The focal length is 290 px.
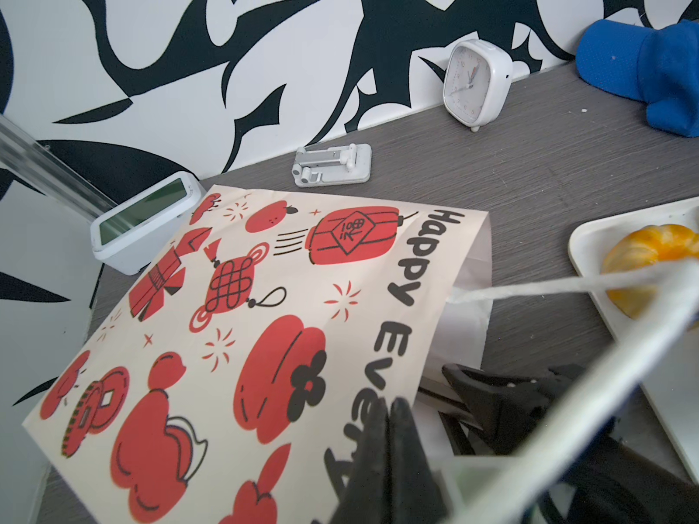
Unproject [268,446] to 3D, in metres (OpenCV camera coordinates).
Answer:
(-0.031, 0.069, 0.125)

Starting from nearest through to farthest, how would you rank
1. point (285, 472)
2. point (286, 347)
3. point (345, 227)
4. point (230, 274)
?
point (285, 472) < point (286, 347) < point (345, 227) < point (230, 274)

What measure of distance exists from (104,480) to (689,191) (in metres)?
0.55

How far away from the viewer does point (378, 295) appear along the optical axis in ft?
0.47

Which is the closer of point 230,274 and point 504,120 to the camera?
point 230,274

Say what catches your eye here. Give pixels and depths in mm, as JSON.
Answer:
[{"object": "paper bag", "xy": [237, 318], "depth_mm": 182}]

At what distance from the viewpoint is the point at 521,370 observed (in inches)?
10.02

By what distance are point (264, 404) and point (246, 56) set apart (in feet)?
1.39

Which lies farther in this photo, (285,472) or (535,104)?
(535,104)

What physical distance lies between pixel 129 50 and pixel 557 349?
1.878ft

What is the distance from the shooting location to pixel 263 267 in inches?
7.80

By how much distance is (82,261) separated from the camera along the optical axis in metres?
0.50

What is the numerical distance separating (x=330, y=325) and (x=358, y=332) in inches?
0.70

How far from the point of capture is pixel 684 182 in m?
0.29

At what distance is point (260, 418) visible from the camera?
0.445 feet

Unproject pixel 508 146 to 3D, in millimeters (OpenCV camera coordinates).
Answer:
(224, -153, 380)

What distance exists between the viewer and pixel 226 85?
0.43 m

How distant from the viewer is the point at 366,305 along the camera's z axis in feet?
0.47
